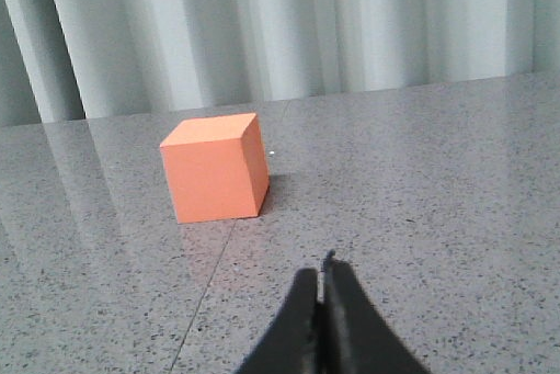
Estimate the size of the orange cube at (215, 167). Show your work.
Real size ≈ 8.1 cm
Edge pixels: (210, 117), (221, 219)
Size in the image = sqrt((221 - 210)^2 + (219 - 117)^2) = 103 px
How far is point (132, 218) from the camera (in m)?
0.42
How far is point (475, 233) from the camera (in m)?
0.33
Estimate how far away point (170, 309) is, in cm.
29.8
